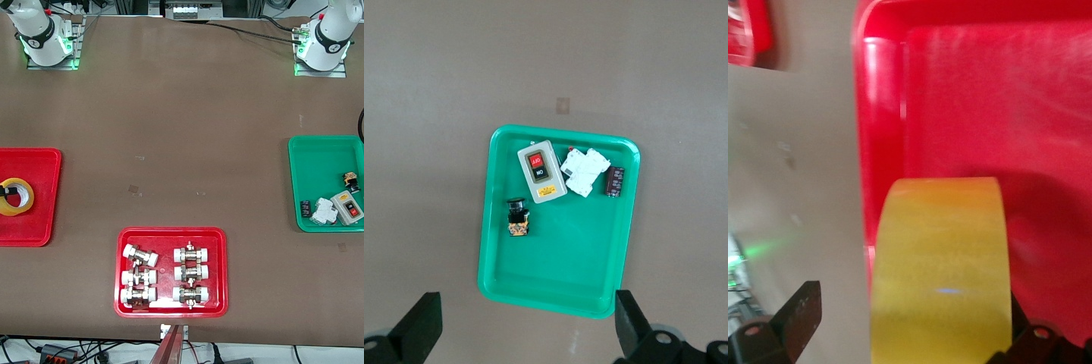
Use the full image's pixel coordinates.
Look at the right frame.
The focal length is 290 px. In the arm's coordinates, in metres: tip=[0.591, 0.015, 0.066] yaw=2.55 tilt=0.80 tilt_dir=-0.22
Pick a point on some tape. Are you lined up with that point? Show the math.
Tape: at (942, 265)
Spot straight below the gripper: (980, 240)
Error right in the image ≈ 0.035 m, after correcting for the viewing angle (in raw pixels, the point is left of the landing spot)
Error up in the image ≈ 0.041 m, after correcting for the viewing angle (in raw pixels, the point is below the landing spot)
Image right, in the arm's axes = (cos(yaw), sin(yaw)) = (cos(2.55), sin(2.55)) = (-0.830, 0.558)
Image up, in the arm's axes = (-sin(yaw), cos(yaw)) = (-0.558, -0.830)
Move = error right × image right + error up × image up = 0.035 × (-0.830, 0.558) + 0.041 × (-0.558, -0.830) = (-0.052, -0.014) m
New position = tip + move = (0.591, 0.015) + (-0.052, -0.014) = (0.539, 0.001) m
Length of the move = √((-0.052)² + (-0.014)²) = 0.054 m
Lined up (within 0.02 m)? 0.054 ≥ 0.02, so no
